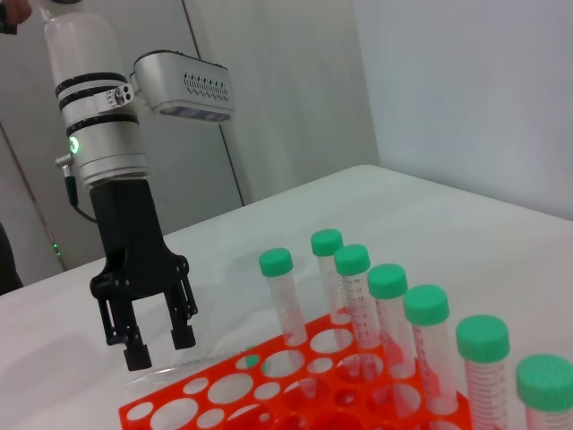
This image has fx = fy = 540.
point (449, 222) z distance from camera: 64cm.
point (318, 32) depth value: 124cm.
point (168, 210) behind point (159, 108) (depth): 178cm.
